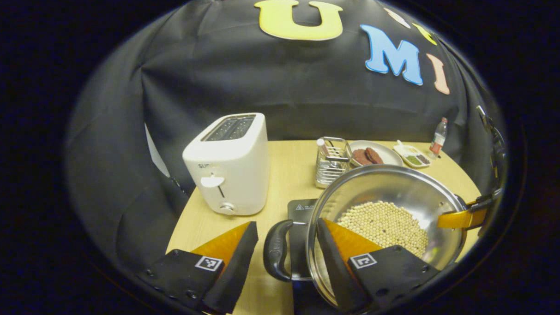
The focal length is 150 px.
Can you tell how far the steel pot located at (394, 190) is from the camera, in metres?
0.182 m

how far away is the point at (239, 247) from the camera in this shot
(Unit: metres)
0.078 m

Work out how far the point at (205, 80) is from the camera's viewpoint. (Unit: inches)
16.7 in

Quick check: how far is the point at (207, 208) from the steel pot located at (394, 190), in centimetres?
36.9 cm

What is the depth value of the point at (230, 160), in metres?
0.179 m

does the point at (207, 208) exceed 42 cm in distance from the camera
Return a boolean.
false

